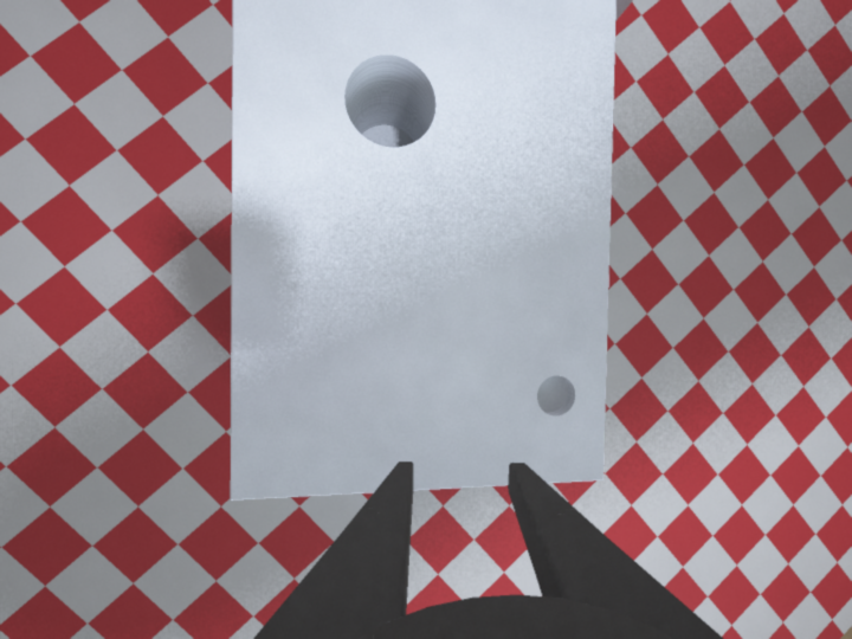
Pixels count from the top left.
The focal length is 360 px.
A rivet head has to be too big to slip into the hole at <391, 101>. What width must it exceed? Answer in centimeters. 3.3 cm
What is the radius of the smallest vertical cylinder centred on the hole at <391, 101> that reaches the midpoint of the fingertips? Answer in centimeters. 12.5 cm
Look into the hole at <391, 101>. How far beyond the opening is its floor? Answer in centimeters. 5.0 cm
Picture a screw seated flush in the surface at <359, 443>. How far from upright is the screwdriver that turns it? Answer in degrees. 0°
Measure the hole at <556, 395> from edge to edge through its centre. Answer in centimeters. 1.6 cm
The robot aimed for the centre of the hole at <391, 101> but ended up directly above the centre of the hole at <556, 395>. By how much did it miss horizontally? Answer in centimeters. 12.7 cm
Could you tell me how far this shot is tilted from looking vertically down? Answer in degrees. 8°
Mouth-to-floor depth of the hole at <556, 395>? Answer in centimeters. 0.5 cm
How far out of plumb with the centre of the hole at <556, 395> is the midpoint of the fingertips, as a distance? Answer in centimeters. 4.9 cm
